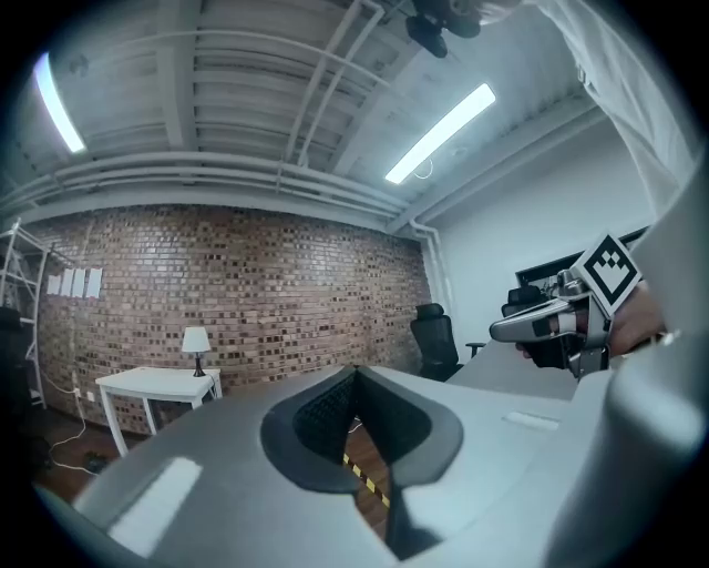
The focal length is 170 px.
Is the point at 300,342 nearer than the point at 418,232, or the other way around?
the point at 300,342

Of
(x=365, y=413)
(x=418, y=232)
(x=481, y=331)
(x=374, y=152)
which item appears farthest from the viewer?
(x=418, y=232)

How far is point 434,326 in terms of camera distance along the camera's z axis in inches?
68.28

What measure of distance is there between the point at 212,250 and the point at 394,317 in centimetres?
230.9

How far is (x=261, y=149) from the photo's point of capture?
1.462m

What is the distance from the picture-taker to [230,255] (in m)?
1.406

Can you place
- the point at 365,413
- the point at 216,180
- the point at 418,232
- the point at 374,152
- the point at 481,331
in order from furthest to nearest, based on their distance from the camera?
the point at 418,232 → the point at 481,331 → the point at 374,152 → the point at 216,180 → the point at 365,413

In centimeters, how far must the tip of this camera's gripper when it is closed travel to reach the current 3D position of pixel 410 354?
248.8

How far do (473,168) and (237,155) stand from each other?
246.9 centimetres

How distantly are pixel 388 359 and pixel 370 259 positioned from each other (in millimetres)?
1377

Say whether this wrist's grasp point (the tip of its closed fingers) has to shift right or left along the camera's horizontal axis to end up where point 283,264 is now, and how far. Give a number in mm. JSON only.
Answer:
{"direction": "left", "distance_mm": 769}

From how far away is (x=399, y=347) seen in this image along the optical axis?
217.8cm

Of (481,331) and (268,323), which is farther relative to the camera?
(481,331)

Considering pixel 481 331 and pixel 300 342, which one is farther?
pixel 481 331

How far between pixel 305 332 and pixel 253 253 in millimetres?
963

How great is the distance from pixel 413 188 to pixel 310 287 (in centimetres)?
220.7

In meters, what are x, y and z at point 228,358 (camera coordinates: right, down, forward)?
(-1.125, 0.677, 1.198)

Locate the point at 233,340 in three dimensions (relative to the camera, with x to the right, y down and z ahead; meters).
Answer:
(-1.098, 0.515, 1.261)

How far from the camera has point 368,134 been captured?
1.276m

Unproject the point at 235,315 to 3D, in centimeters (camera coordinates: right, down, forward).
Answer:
(-109.8, 30.1, 132.0)

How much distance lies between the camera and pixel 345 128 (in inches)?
55.64

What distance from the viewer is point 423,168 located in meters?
1.994

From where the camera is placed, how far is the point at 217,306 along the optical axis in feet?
4.118

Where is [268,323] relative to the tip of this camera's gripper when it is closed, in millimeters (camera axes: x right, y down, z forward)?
(-835, 334, 1351)

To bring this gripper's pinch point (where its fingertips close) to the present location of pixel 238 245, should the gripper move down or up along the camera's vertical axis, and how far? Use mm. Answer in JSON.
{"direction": "up", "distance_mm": 428}

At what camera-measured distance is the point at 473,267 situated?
6.993 feet

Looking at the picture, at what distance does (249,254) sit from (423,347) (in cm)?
202.3
